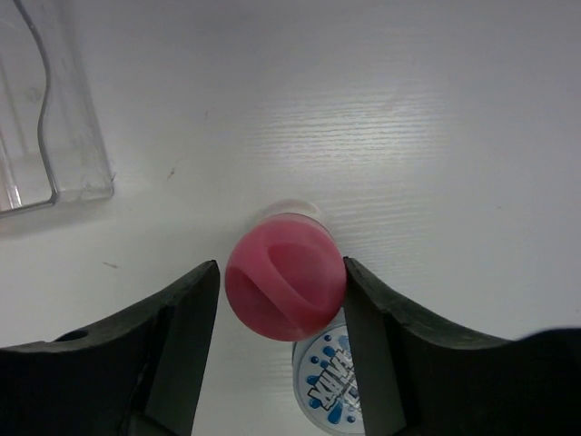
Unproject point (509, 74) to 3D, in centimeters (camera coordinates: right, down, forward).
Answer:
(14.7, -9.8, 23.9)

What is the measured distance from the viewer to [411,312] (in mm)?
90

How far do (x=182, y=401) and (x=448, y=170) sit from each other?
21.6cm

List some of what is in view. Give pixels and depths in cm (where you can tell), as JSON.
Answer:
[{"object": "blue-white tub", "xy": [326, 391], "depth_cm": 18.4}, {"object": "pink stick", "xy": [289, 282], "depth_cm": 11.9}, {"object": "clear bin", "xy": [54, 136]}]

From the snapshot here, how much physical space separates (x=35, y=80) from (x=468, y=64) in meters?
0.290

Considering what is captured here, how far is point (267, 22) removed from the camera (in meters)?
0.236

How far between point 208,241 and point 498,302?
0.684ft

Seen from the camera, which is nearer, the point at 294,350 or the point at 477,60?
the point at 294,350

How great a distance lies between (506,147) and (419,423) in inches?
9.13

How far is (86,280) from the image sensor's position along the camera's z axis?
0.249 m

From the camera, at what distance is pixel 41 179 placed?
24.2cm

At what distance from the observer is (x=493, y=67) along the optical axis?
0.783 ft

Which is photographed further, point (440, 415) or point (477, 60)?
point (477, 60)

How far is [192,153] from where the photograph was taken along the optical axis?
0.242 m

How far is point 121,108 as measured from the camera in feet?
0.785

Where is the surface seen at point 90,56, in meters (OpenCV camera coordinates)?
(-0.135, -0.109, 0.237)

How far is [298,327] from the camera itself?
0.400ft

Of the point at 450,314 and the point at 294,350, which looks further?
the point at 450,314
